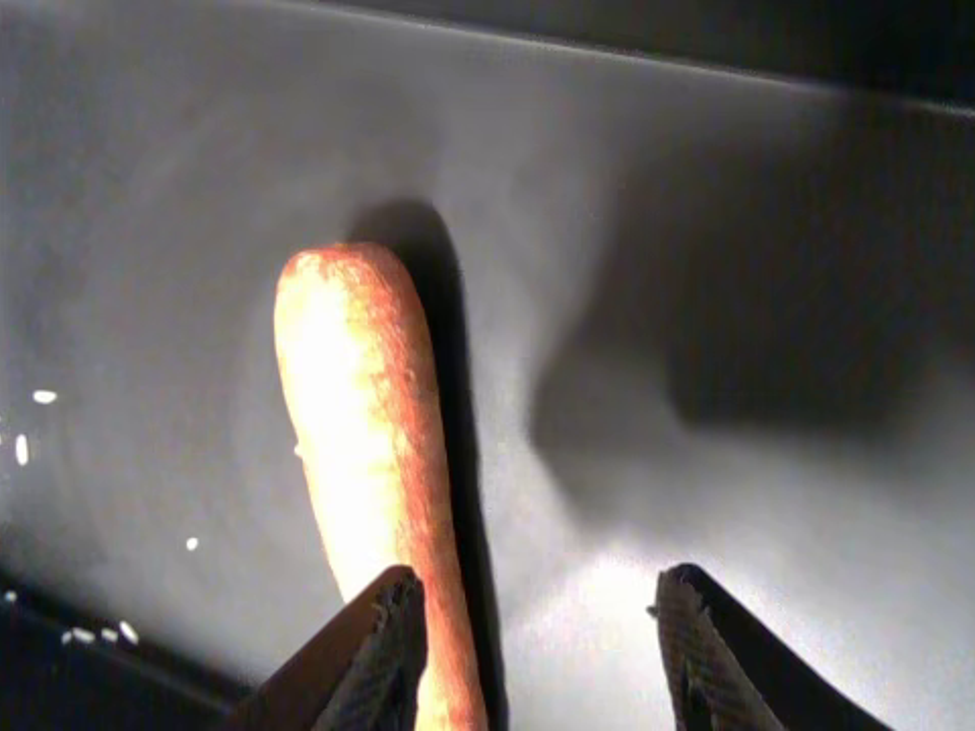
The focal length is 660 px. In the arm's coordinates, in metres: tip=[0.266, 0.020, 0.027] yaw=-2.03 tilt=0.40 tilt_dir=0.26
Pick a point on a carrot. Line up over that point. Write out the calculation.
Carrot: pixel (358, 447)
Where the gripper would land: (578, 514)
Gap right in the image ≈ -0.033 m
Gap up in the image ≈ 0.017 m
Image right, in the arm's axes = (cos(yaw), sin(yaw)) = (cos(-2.03), sin(-2.03)) = (-0.443, -0.896)
Image up, in the arm's axes = (-sin(yaw), cos(yaw)) = (0.896, -0.443)
Move = gap right × image right + gap up × image up = -0.033 × (-0.443, -0.896) + 0.017 × (0.896, -0.443) = (0.030, 0.022) m
New position = tip + move = (0.266, 0.020) + (0.030, 0.022) = (0.296, 0.042) m
Distance to move = √(0.030² + 0.022²) = 0.037 m
Lined up to begin with (within 0.02 m)? 0.037 ≥ 0.02, so no
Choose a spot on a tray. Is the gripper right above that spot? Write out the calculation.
Tray: pixel (797, 242)
Where the gripper would land: (578, 514)
Gap right in the image ≈ 0.036 m
Gap up in the image ≈ 0.051 m
Image right, in the arm's axes = (cos(yaw), sin(yaw)) = (cos(-2.03), sin(-2.03)) = (-0.443, -0.896)
Image up, in the arm's axes = (-sin(yaw), cos(yaw)) = (0.896, -0.443)
Move = gap right × image right + gap up × image up = 0.036 × (-0.443, -0.896) + 0.051 × (0.896, -0.443) = (0.030, -0.055) m
New position = tip + move = (0.266, 0.020) + (0.030, -0.055) = (0.296, -0.035) m
Distance to move = √(0.030² + (-0.055)²) = 0.063 m
Lined up (within 0.02 m)? 0.063 ≥ 0.02, so no
